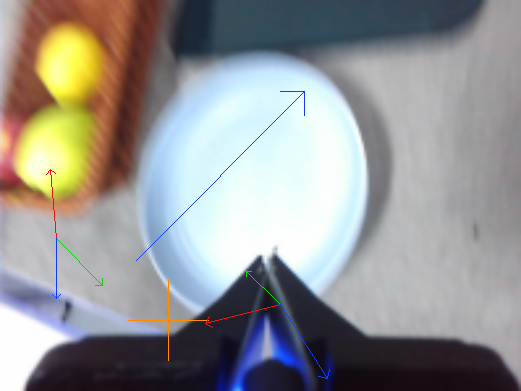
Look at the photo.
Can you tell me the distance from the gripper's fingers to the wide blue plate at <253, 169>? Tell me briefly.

18.2 cm away.

